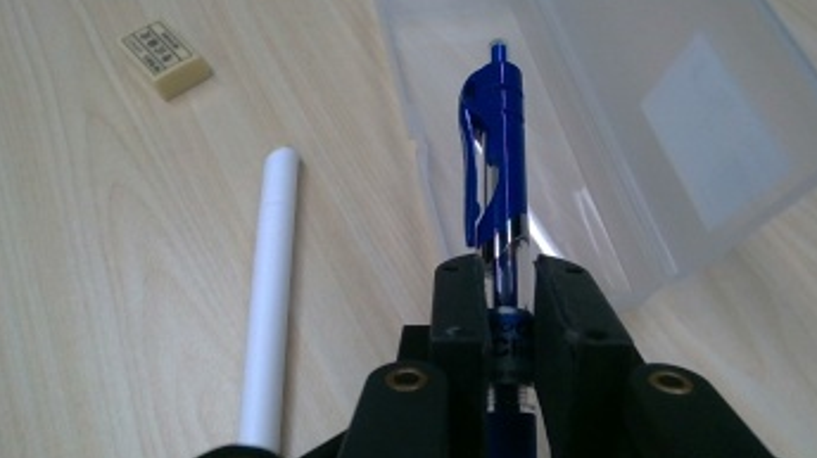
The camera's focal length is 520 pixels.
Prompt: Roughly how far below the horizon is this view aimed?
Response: Approximately 61 degrees.

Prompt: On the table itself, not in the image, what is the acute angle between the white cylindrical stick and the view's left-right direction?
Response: Approximately 88 degrees.

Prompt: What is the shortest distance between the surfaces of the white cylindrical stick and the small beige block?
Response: Approximately 2.3 inches.

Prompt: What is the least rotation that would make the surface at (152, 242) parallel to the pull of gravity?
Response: Approximately 90 degrees.

